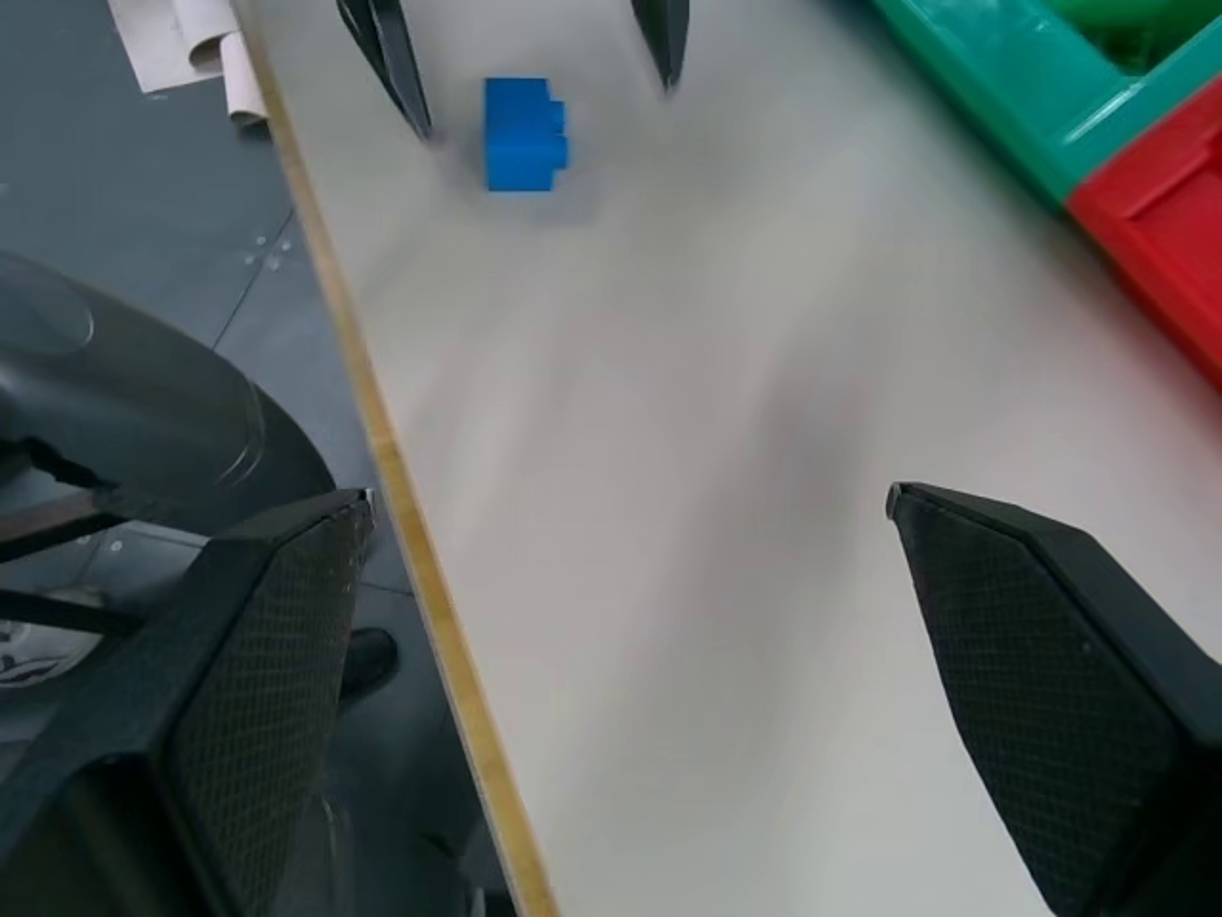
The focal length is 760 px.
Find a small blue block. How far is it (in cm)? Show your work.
Position in the image: (524, 119)
Opposite edges: (485, 135), (564, 135)
Apparent size = 564 - 485 = 79 px
True size ≈ 2.1 cm
Distance = focal length * true size / apparent size = 760 * 2.1 / 79 = 20.2 cm
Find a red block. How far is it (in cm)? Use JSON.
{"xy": [1152, 205], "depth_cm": 18.5}
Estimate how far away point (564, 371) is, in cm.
18.9
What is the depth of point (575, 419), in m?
0.183
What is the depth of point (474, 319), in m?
0.195
